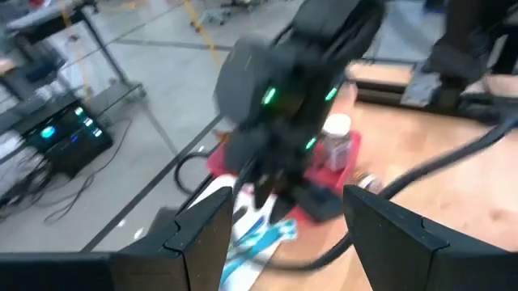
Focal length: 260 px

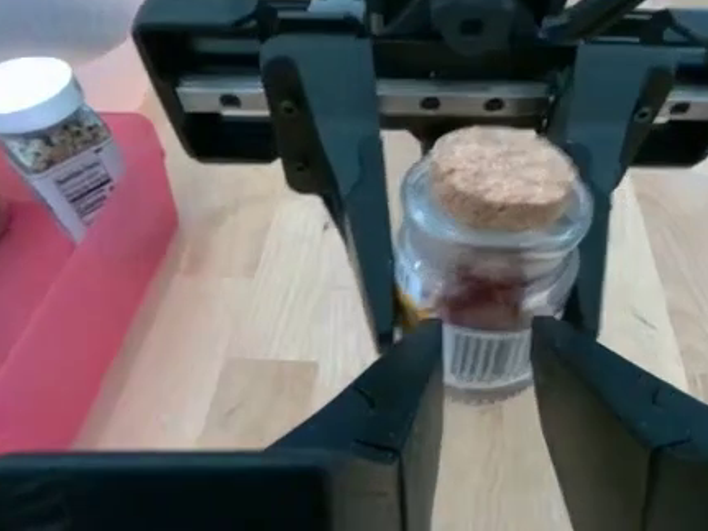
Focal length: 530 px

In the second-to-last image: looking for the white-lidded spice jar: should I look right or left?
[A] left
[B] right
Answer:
B
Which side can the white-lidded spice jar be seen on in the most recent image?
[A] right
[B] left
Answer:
B
